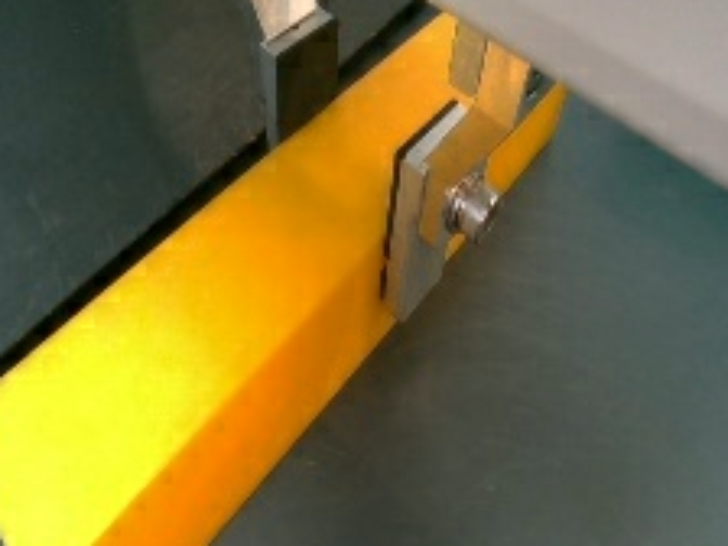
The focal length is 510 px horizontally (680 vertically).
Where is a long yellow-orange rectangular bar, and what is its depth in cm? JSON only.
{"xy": [112, 453], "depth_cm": 9.4}
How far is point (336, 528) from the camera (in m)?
0.126
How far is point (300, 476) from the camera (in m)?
0.133
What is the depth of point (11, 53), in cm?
14.8
